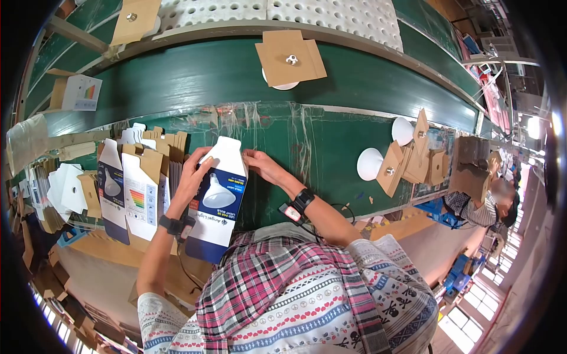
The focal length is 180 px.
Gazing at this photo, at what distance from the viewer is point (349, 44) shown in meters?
0.438

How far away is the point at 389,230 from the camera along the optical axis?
1.593 m

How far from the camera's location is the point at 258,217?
1.866ft

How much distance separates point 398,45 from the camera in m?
0.486

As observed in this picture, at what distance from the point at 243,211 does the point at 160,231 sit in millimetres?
290

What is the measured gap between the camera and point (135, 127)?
0.412 meters

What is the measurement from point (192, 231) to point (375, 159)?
60.8 cm

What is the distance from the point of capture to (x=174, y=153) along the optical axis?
455 mm

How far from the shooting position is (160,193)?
0.408 m

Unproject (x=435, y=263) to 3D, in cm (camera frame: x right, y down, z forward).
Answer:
(251.5, 153.0, 183.9)

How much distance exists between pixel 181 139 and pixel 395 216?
1763 millimetres

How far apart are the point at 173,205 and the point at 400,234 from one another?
2189 millimetres

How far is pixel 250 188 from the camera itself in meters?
0.553

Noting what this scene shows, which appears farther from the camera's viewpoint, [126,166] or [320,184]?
[320,184]

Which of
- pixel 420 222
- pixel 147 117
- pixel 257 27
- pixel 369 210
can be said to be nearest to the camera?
pixel 257 27

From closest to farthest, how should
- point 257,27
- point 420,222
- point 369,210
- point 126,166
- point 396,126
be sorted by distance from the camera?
point 126,166, point 257,27, point 396,126, point 369,210, point 420,222

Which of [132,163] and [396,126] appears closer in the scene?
[132,163]

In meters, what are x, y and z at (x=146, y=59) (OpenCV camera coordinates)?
(-0.419, -0.344, 0.373)

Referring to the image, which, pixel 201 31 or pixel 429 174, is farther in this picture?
pixel 429 174

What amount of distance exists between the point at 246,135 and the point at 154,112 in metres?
0.298

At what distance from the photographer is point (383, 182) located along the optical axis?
49.5 cm

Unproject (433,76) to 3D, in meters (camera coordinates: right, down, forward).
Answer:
(0.735, -0.447, 0.548)

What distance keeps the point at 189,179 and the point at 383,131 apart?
0.643 meters
